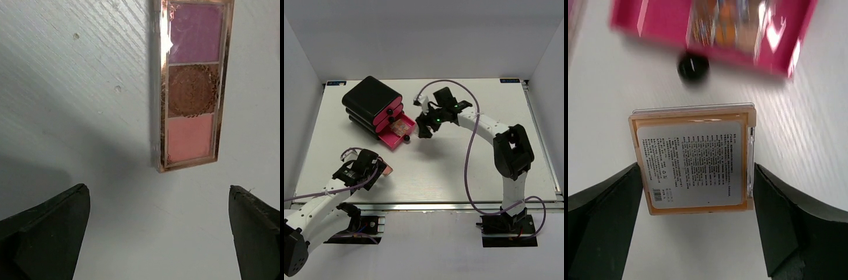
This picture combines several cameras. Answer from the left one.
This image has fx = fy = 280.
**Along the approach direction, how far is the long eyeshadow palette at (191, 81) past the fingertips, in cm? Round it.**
6 cm

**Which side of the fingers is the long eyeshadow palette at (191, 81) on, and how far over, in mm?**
right 19 mm

